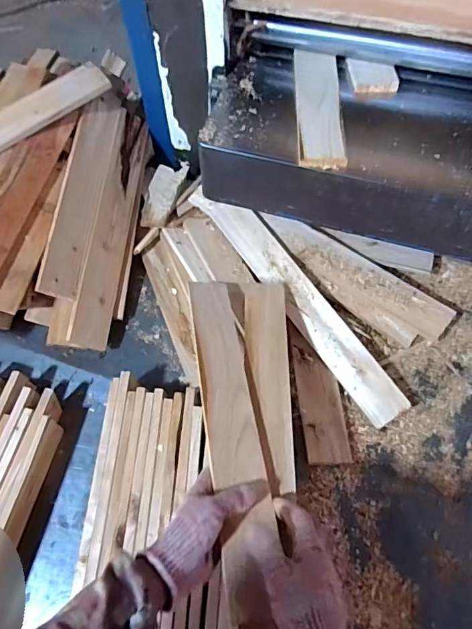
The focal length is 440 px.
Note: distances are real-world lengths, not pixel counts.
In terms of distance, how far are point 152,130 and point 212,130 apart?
279 mm

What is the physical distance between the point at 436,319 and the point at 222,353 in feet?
1.25

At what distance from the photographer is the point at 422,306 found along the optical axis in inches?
30.33

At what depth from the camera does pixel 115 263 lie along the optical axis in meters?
0.81

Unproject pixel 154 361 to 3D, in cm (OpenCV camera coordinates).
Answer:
(-14.7, 8.5, 78.2)

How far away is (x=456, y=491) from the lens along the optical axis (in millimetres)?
673

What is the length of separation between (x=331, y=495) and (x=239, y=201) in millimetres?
490

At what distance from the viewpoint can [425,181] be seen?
2.023 ft

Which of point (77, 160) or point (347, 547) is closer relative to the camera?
point (347, 547)

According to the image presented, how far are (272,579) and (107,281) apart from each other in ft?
1.81

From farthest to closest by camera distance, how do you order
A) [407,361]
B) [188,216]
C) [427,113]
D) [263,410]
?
[188,216] → [407,361] → [427,113] → [263,410]

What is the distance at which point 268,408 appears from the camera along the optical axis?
61.6cm

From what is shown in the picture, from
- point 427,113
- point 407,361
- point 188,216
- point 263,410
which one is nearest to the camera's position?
point 263,410

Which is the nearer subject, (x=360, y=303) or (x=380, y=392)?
(x=380, y=392)

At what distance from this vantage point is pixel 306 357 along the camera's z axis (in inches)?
29.64

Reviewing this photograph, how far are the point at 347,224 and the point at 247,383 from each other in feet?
1.00

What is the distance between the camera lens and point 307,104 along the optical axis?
2.226ft

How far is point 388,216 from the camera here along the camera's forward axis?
67.2 cm

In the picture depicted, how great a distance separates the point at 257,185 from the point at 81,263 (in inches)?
13.11

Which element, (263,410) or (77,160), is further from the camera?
(77,160)

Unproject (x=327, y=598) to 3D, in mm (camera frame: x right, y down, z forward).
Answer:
(87, 268, 419)

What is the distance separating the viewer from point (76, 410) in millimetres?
738

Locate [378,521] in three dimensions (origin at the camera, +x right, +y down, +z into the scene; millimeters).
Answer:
(208, 303, 653)
